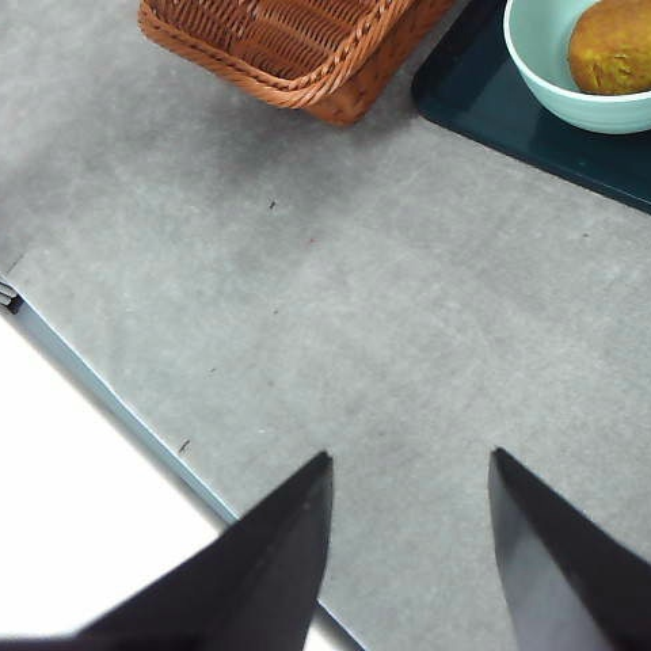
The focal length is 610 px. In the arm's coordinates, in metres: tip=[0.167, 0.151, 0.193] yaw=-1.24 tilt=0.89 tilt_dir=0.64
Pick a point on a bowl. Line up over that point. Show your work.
Bowl: pixel (601, 110)
Spot straight below the gripper: (545, 556)
Error right in the image ≈ 0.053 m
Error up in the image ≈ 0.193 m
Image right, in the arm's axes = (cos(yaw), sin(yaw)) = (cos(-1.24), sin(-1.24)) = (0.325, -0.946)
Image up, in the arm's axes = (-sin(yaw), cos(yaw)) = (0.946, 0.325)
Move = error right × image right + error up × image up = 0.053 × (0.325, -0.946) + 0.193 × (0.946, 0.325) = (0.200, 0.013) m
Target = tip + move = (0.167, 0.151) + (0.200, 0.013) = (0.367, 0.164) m
Length of the move = √(0.200² + 0.013²) = 0.200 m
Lined up before moving (within 0.02 m)? 0.200 ≥ 0.02, so no
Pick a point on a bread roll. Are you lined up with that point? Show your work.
Bread roll: pixel (640, 45)
Spot straight below the gripper: (545, 556)
Error right in the image ≈ 0.075 m
Error up in the image ≈ 0.228 m
Image right, in the arm's axes = (cos(yaw), sin(yaw)) = (cos(-1.24), sin(-1.24)) = (0.325, -0.946)
Image up, in the arm's axes = (-sin(yaw), cos(yaw)) = (0.946, 0.325)
Move = error right × image right + error up × image up = 0.075 × (0.325, -0.946) + 0.228 × (0.946, 0.325) = (0.240, 0.003) m
Target = tip + move = (0.167, 0.151) + (0.240, 0.003) = (0.407, 0.154) m
Length of the move = √(0.240² + 0.003²) = 0.240 m
Lined up (within 0.02 m)? 0.240 ≥ 0.02, so no
